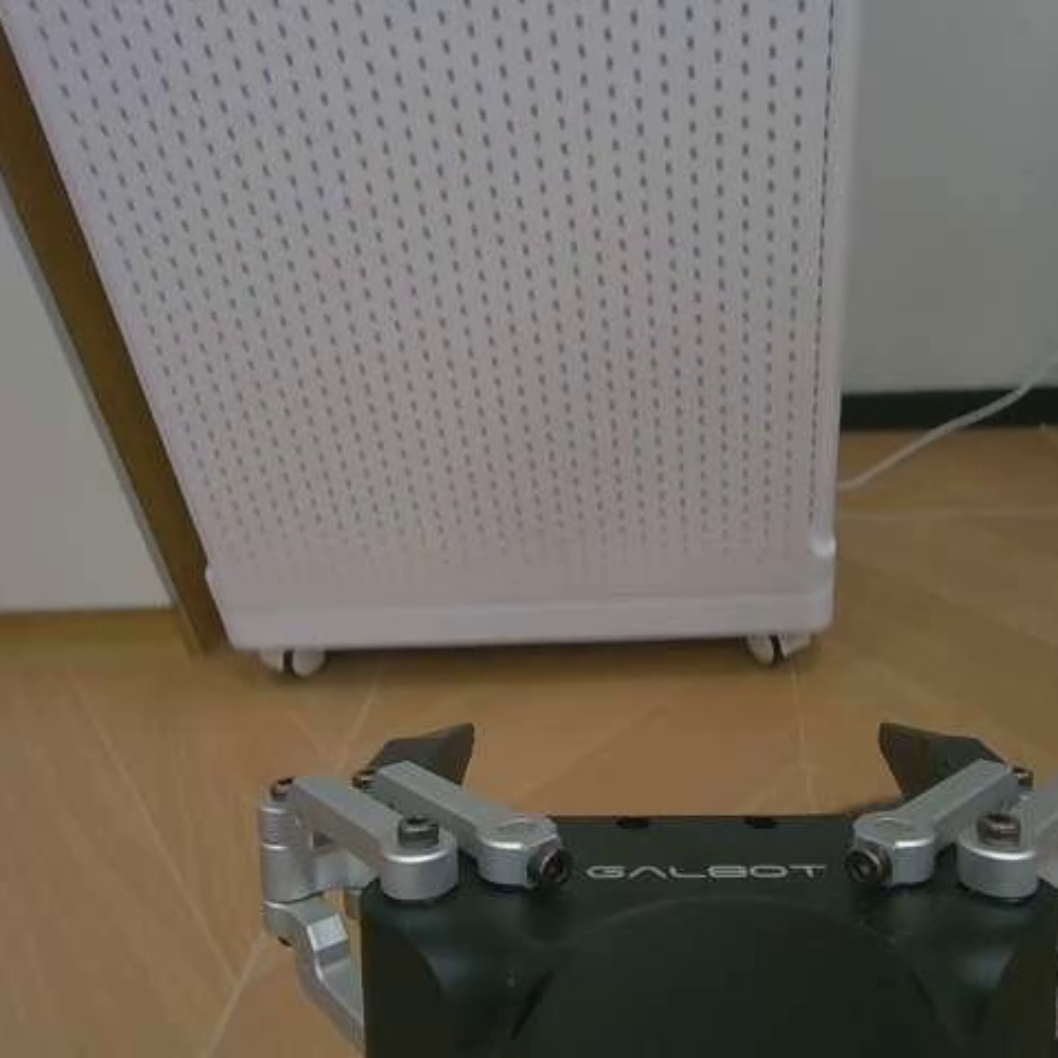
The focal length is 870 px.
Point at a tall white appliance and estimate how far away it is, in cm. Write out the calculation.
Pixel: (470, 276)
Endpoints: (126, 335), (840, 335)
Size in the image = 840 - 126 = 714 px
Physical size ~ 53.8 cm
Depth = focal length * physical size / size in the image = 870 * 53.8 / 714 = 65.6 cm
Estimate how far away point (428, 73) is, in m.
0.553
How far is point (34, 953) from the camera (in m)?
0.621
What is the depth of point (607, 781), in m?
0.727
